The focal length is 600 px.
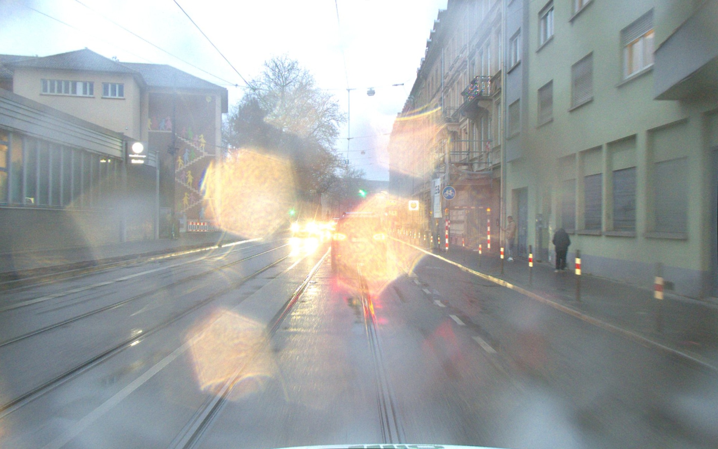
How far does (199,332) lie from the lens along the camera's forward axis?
8.30 meters

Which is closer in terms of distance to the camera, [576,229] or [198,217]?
[576,229]

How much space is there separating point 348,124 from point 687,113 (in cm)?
3746

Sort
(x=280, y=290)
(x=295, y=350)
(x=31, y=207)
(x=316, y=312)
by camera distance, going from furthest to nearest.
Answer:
(x=31, y=207)
(x=280, y=290)
(x=316, y=312)
(x=295, y=350)

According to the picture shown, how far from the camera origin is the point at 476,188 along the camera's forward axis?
3297 cm

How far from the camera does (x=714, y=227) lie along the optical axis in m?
7.69

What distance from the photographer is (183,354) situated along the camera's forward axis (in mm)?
6822

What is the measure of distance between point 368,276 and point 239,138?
4082 centimetres

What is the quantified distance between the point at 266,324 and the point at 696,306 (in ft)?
19.6

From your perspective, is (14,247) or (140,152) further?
(140,152)

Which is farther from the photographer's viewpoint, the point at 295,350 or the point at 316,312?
the point at 316,312

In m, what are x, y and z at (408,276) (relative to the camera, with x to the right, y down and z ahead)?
(1.32, 1.61, 18.34)

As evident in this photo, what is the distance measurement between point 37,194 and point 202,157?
120ft

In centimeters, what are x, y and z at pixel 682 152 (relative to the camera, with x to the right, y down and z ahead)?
(412, -85, 783)

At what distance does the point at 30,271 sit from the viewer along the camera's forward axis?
17.1 meters

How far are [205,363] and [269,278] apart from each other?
922 centimetres

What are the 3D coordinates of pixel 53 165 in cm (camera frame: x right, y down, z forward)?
(-1353, -228, 2624)

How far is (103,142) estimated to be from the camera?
104ft

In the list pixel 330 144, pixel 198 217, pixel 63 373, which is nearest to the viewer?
pixel 63 373

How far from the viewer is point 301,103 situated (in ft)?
193

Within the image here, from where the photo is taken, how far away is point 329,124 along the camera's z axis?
44414mm

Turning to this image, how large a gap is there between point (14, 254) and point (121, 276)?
32.4 feet

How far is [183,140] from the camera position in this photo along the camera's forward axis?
200 feet
